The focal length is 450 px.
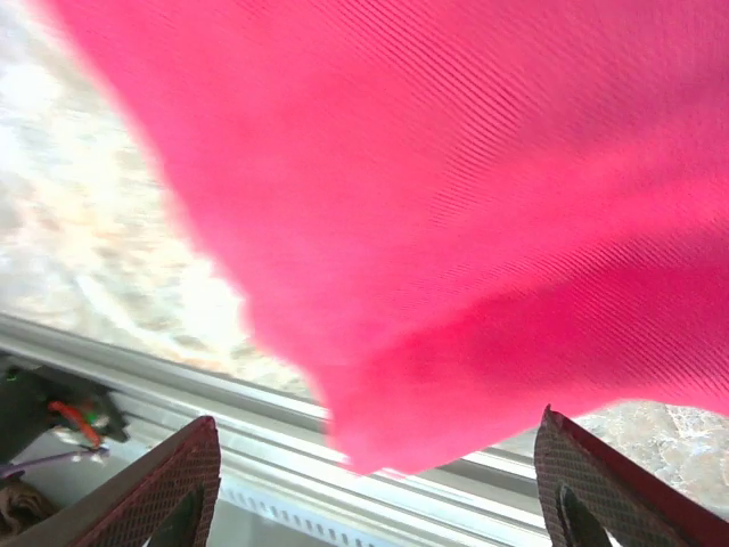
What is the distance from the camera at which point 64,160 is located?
23.0 centimetres

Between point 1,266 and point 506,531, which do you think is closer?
point 506,531

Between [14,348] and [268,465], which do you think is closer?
[268,465]

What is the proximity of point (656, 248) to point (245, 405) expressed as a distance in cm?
25.1

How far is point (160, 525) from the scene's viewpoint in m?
0.071

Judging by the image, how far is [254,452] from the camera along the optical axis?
12.91 inches

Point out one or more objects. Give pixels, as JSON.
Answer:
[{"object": "pants", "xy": [456, 194]}]

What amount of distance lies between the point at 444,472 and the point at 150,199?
21.2 cm

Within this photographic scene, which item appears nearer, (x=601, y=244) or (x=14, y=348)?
(x=601, y=244)

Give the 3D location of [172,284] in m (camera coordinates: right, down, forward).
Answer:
(-0.112, 0.005, 0.253)

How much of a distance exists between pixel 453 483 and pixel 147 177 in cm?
22.7

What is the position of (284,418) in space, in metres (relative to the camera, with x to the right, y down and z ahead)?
(-0.054, 0.092, 0.285)

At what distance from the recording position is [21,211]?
274 mm

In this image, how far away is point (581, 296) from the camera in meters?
0.144

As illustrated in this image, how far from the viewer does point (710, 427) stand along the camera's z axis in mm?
166

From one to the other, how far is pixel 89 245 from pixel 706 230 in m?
0.297

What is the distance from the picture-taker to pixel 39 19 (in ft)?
0.612

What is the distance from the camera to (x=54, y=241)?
278 mm
